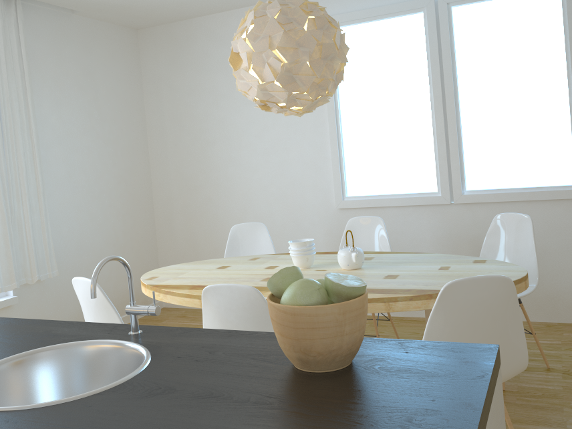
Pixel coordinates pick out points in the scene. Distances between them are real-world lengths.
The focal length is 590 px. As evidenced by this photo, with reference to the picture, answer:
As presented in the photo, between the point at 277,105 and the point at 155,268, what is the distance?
3159 millimetres

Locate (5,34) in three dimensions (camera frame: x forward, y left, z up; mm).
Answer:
(4129, 2011, 1289)

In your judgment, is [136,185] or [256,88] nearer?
[256,88]

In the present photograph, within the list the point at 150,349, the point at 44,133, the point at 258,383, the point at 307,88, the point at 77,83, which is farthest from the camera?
the point at 77,83

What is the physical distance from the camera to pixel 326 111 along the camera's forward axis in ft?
16.0

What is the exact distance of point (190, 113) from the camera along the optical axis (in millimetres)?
5436

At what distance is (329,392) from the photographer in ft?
3.54

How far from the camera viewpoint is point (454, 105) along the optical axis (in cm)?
442

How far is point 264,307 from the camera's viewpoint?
2.28m

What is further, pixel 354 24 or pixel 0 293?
pixel 354 24

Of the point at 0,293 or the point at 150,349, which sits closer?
the point at 150,349

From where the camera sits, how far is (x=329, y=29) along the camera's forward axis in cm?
293

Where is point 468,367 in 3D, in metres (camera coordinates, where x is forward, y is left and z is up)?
(1.14, -0.34, -0.29)

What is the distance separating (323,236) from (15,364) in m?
3.75

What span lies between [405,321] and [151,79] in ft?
10.5

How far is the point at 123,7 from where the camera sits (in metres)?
4.74

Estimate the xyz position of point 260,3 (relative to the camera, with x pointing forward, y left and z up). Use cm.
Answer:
(309, 13, 113)

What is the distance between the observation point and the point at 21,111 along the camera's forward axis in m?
4.25

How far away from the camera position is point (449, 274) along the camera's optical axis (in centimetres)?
293

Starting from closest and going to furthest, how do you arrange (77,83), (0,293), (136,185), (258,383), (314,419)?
1. (314,419)
2. (258,383)
3. (0,293)
4. (77,83)
5. (136,185)

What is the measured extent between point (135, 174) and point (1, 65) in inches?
66.3

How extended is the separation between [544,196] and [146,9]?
347cm

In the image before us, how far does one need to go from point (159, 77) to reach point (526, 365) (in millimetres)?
4309
